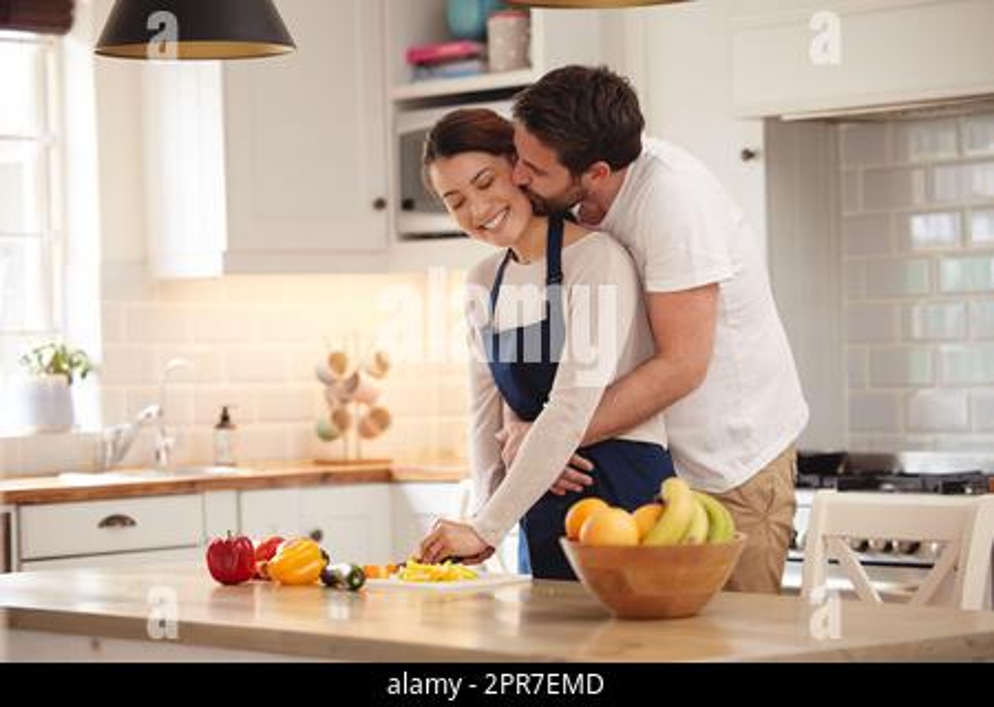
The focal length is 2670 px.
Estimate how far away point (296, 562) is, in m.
4.24
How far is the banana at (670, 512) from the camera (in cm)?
350.1
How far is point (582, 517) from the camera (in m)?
3.59
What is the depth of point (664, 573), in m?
3.48
